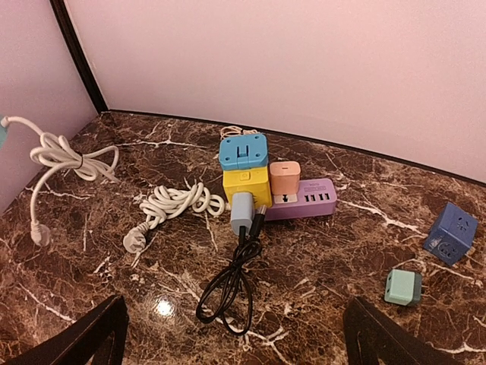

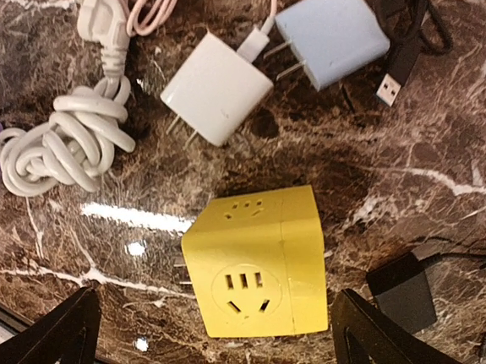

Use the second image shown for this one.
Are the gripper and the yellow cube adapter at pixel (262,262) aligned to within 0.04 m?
yes

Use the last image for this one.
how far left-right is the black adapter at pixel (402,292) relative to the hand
right 0.107 m

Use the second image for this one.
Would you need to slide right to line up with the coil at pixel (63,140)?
no

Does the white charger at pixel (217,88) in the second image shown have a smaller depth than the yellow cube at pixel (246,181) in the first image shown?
yes

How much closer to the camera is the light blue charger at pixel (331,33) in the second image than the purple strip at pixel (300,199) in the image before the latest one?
0.257 m

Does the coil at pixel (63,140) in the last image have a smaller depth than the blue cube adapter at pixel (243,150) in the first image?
yes

